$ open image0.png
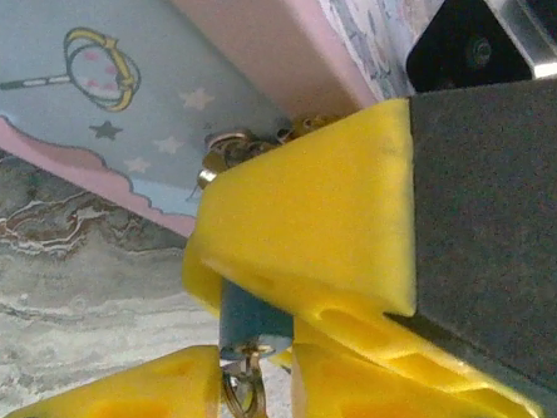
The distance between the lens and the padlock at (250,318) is 3.4 inches.
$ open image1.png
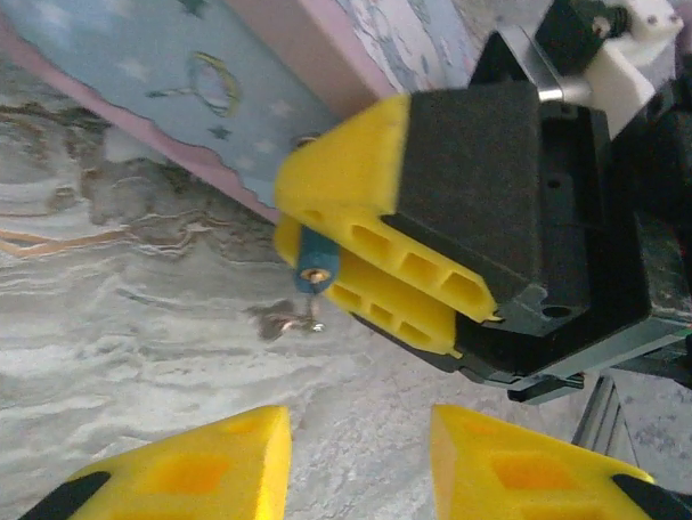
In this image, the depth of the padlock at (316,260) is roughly 4.6 inches.
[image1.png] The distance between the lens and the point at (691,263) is 3.3 inches.
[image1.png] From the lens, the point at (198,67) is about 4.5 inches away.
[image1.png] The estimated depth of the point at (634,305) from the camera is 3.3 inches.
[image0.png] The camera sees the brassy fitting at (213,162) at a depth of 4.2 inches.
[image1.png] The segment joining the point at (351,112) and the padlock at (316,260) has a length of 1.7 inches.
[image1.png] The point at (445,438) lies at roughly 3.2 inches from the camera.
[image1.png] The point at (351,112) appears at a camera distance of 5.0 inches.
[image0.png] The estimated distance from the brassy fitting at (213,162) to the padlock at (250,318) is 1.4 inches.
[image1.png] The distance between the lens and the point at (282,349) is 7.4 inches.
